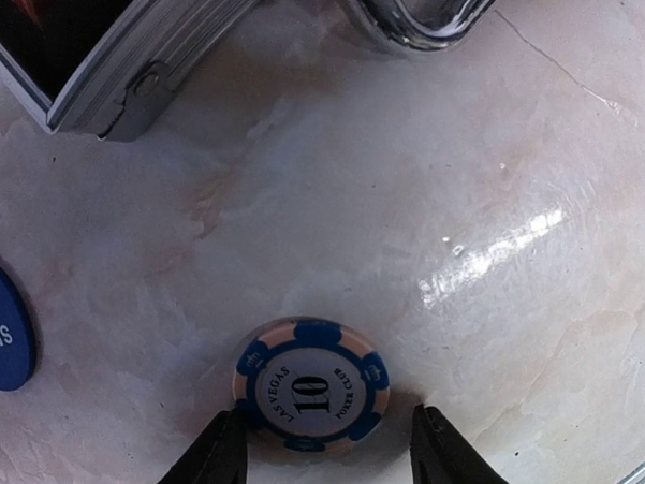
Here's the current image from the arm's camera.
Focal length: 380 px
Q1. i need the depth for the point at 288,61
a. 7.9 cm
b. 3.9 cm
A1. a. 7.9 cm

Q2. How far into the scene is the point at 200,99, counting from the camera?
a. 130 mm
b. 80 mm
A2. b. 80 mm

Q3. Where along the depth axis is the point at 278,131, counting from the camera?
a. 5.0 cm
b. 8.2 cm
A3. b. 8.2 cm

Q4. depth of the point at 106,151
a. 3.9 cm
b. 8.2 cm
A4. b. 8.2 cm

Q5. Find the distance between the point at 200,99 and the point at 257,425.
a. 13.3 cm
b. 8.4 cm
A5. b. 8.4 cm

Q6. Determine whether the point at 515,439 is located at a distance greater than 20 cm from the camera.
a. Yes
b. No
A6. b. No

